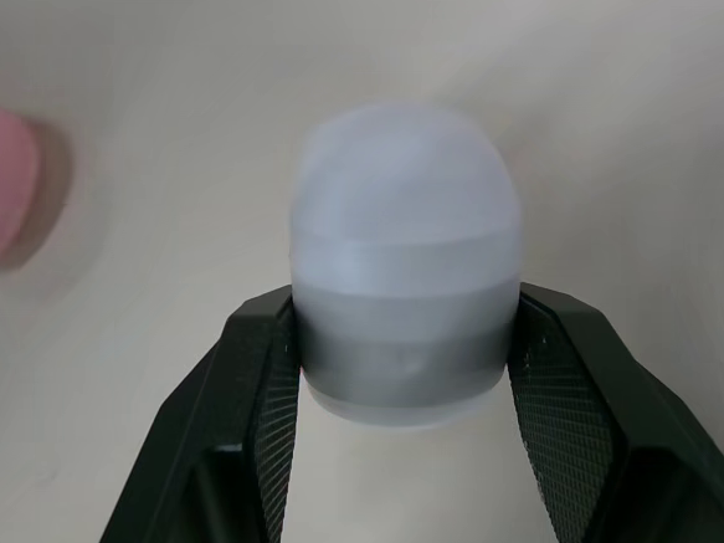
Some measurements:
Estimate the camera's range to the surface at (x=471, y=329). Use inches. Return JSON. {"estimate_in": 3.1}
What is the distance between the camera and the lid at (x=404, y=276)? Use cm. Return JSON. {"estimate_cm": 7.5}
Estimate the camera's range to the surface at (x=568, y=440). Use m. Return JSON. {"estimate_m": 0.069}
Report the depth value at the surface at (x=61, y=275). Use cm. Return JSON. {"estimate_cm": 14.2}
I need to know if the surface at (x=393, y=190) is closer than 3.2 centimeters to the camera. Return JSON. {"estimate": false}
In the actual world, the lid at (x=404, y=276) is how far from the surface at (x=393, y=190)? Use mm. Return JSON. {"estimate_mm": 14}
